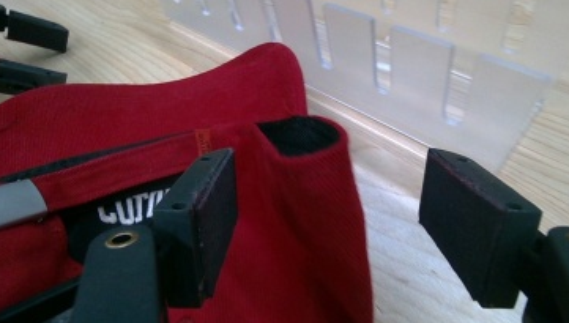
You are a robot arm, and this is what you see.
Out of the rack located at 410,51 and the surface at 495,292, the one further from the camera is the rack located at 410,51.
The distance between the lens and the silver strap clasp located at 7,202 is 15.0 centimeters.
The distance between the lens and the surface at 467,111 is 14.8 centimeters.
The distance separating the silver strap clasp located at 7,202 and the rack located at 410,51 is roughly 18.7 centimeters.
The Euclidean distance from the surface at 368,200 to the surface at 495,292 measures 10.2 centimeters.
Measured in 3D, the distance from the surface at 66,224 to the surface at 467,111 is 19.5 centimeters.
